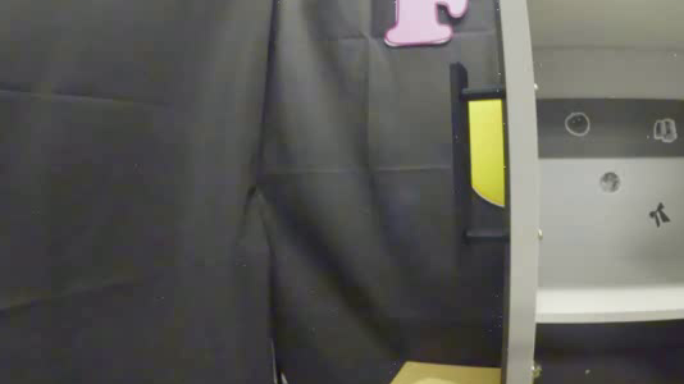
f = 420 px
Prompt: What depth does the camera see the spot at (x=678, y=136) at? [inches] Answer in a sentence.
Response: It's 21.5 inches away.

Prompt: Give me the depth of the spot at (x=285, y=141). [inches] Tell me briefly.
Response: Somewhere near 39.0 inches.

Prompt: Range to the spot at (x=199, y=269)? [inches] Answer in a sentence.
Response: I'd estimate 33.3 inches.

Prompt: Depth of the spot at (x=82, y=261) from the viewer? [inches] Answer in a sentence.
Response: The camera is 25.0 inches from the spot at (x=82, y=261).

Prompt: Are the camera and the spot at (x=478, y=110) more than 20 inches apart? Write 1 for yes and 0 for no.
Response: 1

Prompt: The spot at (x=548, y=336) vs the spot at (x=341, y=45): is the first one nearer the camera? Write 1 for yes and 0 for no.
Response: 1

